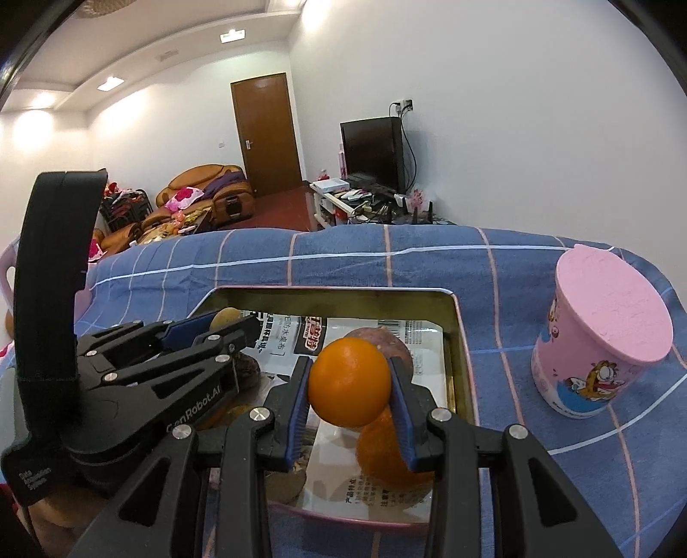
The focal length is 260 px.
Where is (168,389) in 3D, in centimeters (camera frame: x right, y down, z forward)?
(-7.2, 3.8, 8.4)

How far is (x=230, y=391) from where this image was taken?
0.335 feet

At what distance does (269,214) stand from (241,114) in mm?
1883

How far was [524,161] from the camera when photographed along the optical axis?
0.720 metres

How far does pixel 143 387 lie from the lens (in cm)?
7.8

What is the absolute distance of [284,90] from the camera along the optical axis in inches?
125.04

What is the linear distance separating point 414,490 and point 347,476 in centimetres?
3.9

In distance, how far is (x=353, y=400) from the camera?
93mm

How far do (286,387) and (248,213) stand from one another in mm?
3354

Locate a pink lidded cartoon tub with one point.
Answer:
(601, 339)

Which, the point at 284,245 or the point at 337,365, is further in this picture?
the point at 284,245

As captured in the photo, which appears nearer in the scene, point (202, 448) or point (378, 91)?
point (202, 448)

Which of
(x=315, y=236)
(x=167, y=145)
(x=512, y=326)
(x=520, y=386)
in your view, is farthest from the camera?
(x=167, y=145)

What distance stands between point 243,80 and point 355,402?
462.7 centimetres

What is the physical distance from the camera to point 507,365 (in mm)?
169

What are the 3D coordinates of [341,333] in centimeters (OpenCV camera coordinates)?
(-0.4, 3.0, 21.2)

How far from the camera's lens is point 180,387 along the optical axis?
0.289ft

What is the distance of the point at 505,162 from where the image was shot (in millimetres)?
806
